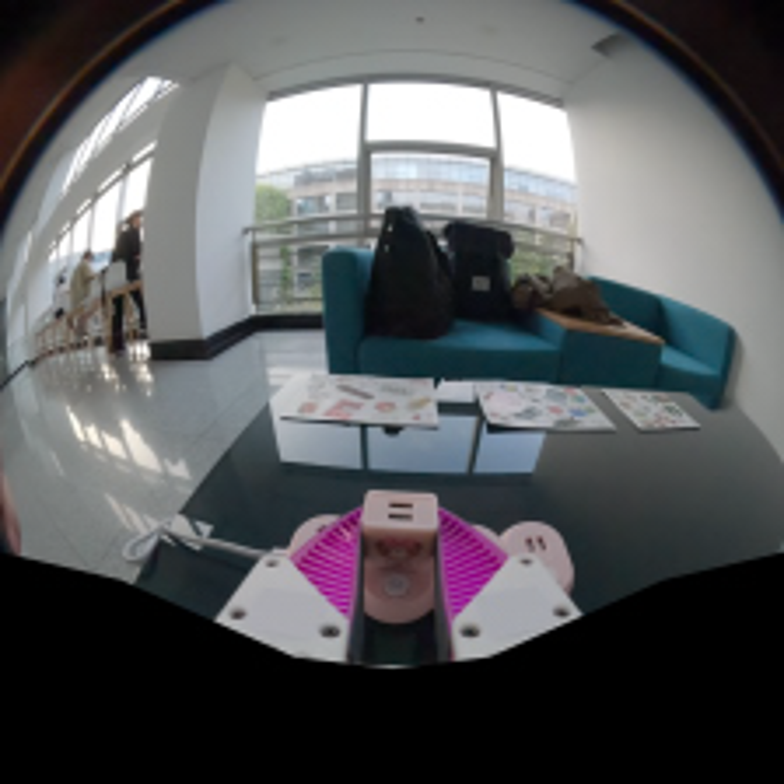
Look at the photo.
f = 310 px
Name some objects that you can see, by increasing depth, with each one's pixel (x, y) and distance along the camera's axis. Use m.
1. sticker sheet: [516, 404], 0.442 m
2. sticker sheet: [320, 397], 0.460 m
3. teal sofa: [600, 351], 0.786 m
4. black backpack: [411, 281], 0.799 m
5. brown bag: [572, 295], 0.851 m
6. black backpack: [481, 257], 1.134 m

